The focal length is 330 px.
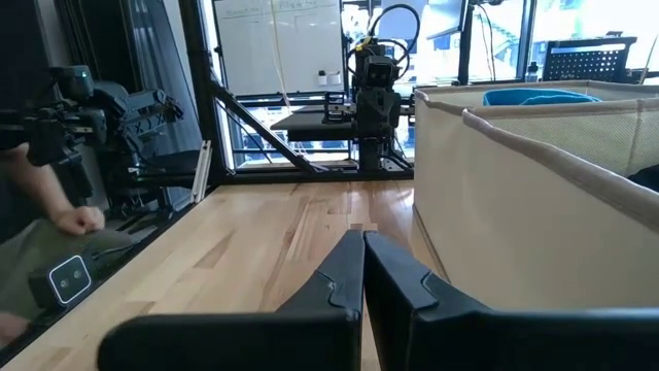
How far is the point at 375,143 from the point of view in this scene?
2.485 ft

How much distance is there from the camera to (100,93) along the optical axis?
71.3 centimetres

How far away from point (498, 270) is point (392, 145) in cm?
56.9

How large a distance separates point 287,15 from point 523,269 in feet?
10.599

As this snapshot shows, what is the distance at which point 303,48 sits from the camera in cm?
303.6

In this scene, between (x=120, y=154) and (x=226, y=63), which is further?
(x=226, y=63)

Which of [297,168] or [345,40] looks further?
[345,40]

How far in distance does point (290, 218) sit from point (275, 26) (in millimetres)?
2890

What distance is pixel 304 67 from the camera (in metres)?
3.093

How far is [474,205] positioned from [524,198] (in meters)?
0.085

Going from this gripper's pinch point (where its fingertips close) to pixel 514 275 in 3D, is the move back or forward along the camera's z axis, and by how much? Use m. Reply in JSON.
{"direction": "forward", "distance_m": 0.091}

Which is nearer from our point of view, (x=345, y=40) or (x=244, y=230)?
(x=244, y=230)

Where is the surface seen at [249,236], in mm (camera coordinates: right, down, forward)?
(-135, 79, 536)

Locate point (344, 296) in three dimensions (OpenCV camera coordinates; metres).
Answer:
(0.002, 0.021, 0.064)

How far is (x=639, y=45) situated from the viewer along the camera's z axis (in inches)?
79.56

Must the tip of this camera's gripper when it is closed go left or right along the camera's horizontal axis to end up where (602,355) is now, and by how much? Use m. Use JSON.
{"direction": "right", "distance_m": 0.019}

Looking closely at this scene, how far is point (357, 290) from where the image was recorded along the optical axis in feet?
0.218

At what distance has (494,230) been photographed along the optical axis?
0.224 metres

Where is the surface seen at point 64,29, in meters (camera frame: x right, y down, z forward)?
(-1.856, -1.085, 2.274)

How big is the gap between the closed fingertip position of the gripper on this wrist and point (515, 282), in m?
0.137

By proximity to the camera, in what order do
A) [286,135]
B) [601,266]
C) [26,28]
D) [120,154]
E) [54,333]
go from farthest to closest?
[26,28] → [286,135] → [120,154] → [54,333] → [601,266]

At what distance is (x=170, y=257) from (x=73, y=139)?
34.3cm

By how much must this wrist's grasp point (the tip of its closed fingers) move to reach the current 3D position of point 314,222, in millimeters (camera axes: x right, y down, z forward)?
(-43, 41, 463)

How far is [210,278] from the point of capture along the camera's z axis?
0.426 m

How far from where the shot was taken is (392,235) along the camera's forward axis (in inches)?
20.00

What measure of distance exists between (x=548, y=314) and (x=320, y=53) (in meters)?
3.235

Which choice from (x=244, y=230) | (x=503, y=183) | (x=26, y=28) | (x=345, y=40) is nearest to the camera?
(x=503, y=183)
